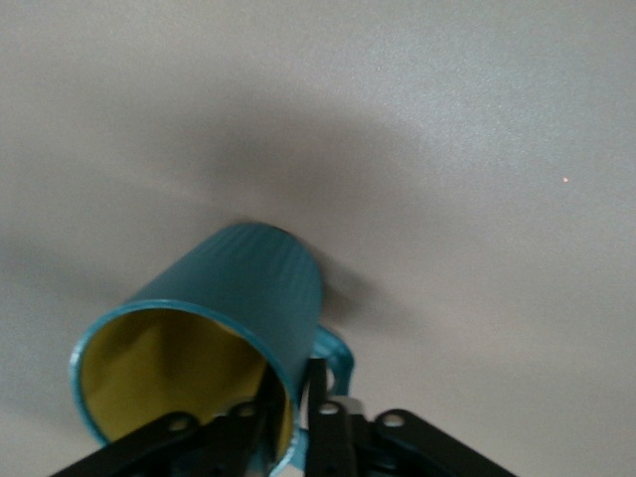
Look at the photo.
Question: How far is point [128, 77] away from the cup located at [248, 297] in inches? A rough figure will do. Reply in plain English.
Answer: Just about 5 inches.

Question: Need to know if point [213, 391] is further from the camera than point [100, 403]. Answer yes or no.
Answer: Yes

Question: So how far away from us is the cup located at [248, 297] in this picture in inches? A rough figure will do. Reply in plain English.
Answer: Its depth is about 5 inches.

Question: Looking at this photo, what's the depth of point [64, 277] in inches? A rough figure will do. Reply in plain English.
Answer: 9 inches or so.

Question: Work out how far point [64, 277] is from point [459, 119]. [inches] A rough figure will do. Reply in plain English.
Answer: I get 9 inches.

